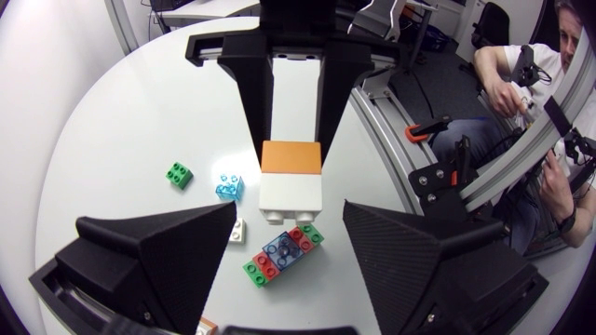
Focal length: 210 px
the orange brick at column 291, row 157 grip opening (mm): 17
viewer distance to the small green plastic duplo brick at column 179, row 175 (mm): 293
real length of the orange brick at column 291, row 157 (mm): 31
